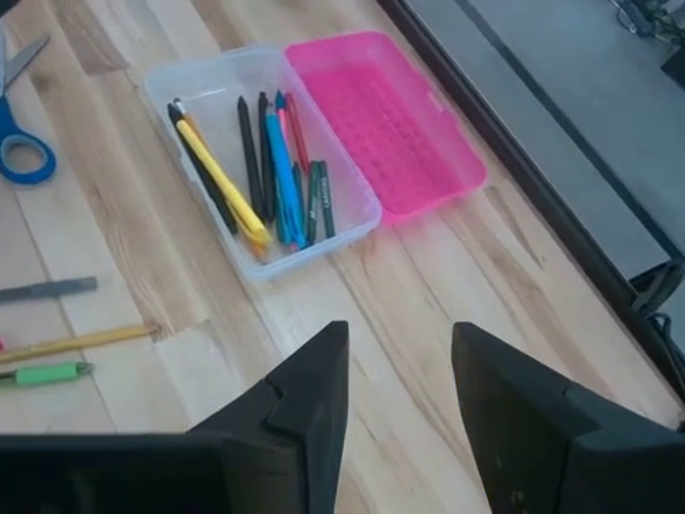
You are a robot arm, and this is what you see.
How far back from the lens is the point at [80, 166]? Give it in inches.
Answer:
About 15.5 inches.
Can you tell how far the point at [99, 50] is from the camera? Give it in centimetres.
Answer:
About 45.0 centimetres.
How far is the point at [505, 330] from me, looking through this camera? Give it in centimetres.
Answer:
About 42.8 centimetres.
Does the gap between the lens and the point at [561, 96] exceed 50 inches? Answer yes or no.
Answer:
Yes.
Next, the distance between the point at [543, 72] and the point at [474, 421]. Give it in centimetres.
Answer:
About 229.3 centimetres.
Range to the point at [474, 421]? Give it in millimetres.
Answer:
About 91 millimetres.
